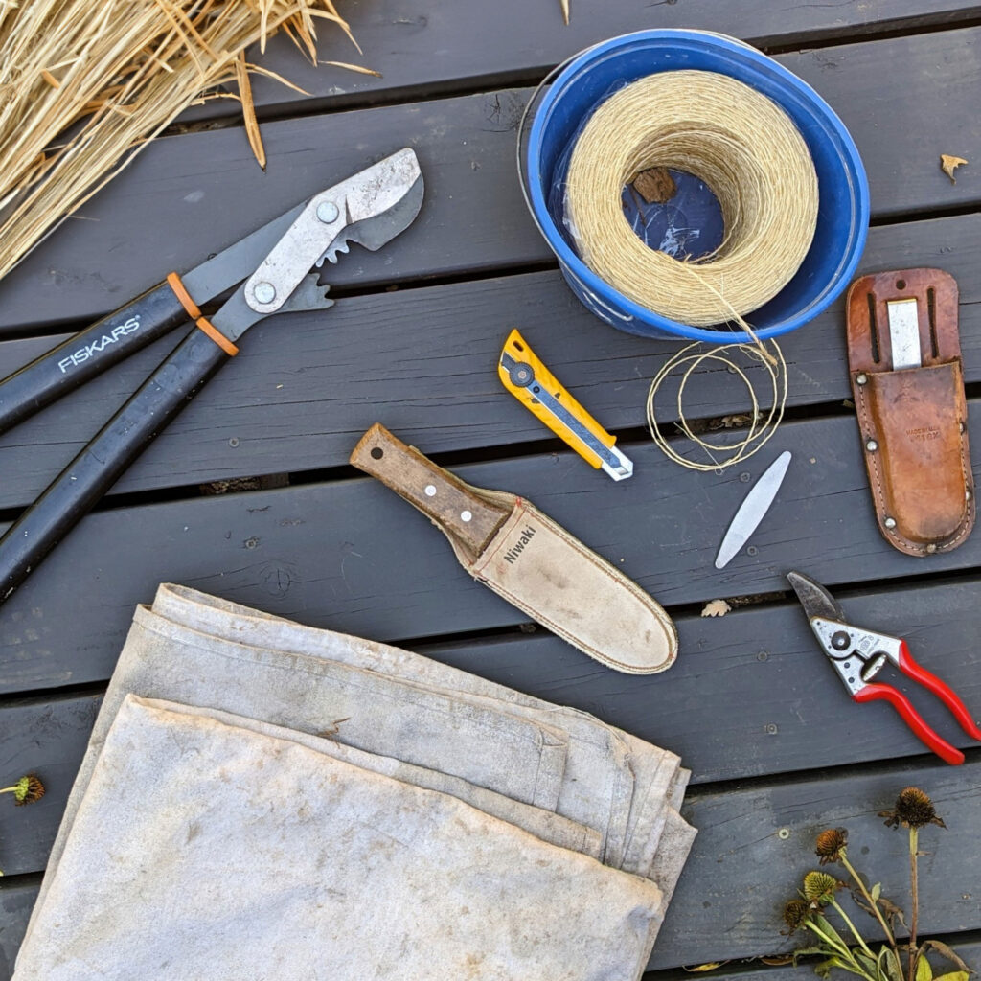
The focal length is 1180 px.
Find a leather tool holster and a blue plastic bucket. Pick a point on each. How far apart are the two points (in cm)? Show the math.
Leather tool holster: pixel (911, 408), depth ≈ 98.8 cm
Blue plastic bucket: pixel (754, 74), depth ≈ 90.7 cm
Gap in the image plane ≈ 29.2 cm
Depth gap = 98.8 − 90.7 = 8.1 cm
Straight-line distance = √(gap in the image plane² + depth gap²) = √(29.2² + 8.1²) = 30.3 cm
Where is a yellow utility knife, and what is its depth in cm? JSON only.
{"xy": [558, 407], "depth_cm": 96.7}
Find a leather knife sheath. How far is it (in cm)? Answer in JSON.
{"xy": [530, 561], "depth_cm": 97.4}
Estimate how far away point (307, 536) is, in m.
0.99
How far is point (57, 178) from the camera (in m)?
0.96
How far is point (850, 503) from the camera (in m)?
1.00
